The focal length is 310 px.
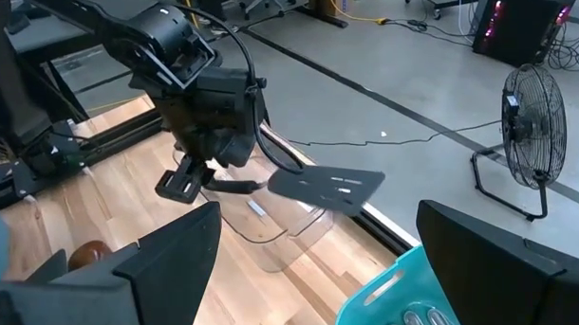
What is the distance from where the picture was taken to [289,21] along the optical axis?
11.466 feet

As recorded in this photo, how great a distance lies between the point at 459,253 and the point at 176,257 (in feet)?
0.245

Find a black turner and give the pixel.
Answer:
(327,186)

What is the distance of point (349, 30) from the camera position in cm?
314.4

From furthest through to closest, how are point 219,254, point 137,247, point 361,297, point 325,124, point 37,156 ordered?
point 325,124, point 37,156, point 219,254, point 361,297, point 137,247

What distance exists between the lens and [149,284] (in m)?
0.063

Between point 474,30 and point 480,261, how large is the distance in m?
3.343

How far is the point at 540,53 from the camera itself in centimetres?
224.1

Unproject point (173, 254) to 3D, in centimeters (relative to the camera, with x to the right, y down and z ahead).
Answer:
(-2.7, 2.2, 7.3)

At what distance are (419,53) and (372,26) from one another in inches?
29.36

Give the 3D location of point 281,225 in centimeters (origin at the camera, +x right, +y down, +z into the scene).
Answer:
(-1.3, 10.5, 51.3)

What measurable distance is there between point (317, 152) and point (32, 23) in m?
1.399

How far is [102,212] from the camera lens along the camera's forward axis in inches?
22.52

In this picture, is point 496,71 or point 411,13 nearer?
point 496,71

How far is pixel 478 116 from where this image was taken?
1.977 metres

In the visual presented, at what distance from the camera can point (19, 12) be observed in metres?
0.908

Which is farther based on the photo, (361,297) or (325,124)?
(325,124)

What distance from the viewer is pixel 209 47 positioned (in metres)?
0.352
